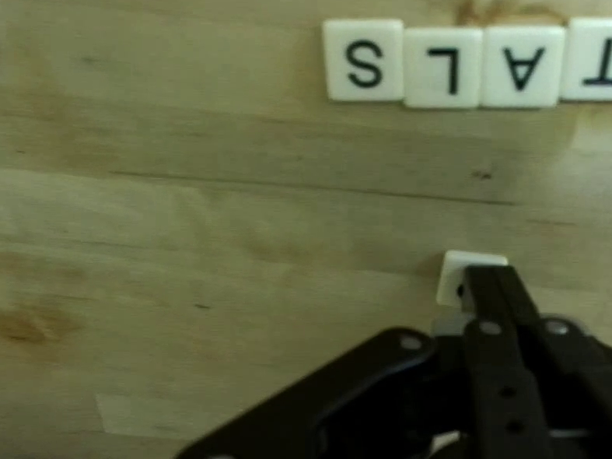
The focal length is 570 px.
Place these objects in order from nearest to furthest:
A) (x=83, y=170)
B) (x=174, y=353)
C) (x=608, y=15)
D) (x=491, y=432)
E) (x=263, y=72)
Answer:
(x=491, y=432)
(x=608, y=15)
(x=263, y=72)
(x=83, y=170)
(x=174, y=353)

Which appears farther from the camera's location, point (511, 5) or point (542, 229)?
point (542, 229)

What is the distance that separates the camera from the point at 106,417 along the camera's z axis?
9.24 inches

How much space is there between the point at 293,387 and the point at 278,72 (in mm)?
80

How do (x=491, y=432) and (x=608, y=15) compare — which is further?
(x=608, y=15)

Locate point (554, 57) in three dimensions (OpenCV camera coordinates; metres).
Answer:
(0.058, -0.040, 0.128)

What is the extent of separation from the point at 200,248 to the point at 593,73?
4.76 inches

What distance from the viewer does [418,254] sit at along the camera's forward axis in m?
0.170

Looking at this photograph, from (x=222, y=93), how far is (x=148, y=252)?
6.0 cm

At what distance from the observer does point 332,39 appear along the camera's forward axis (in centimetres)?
13.5

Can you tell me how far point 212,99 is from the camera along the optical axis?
6.06 inches

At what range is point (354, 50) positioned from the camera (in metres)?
0.136

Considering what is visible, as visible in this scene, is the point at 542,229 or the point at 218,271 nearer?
the point at 542,229

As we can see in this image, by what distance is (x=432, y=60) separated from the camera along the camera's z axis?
13.4 cm

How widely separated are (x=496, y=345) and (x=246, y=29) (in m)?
0.094

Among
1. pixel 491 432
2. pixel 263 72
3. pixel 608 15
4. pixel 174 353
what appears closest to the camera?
pixel 491 432

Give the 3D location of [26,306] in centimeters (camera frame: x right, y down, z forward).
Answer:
(-9.3, 2.6, 20.7)

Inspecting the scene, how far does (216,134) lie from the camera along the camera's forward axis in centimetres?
15.9

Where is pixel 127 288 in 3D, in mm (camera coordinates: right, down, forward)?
(-57, 19, 195)

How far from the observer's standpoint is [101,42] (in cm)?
15.1

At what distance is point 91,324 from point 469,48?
15.4 cm

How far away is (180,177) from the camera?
169 mm

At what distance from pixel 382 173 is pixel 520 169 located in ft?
0.123
